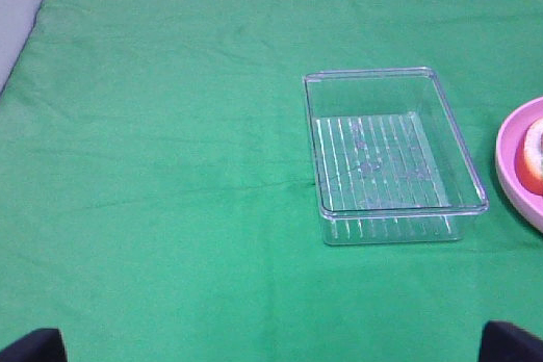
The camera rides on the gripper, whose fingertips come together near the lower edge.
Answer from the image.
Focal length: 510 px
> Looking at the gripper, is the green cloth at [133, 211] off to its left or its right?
Left, that's it.
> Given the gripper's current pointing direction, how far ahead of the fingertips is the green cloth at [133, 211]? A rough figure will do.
That'd be 35 centimeters.
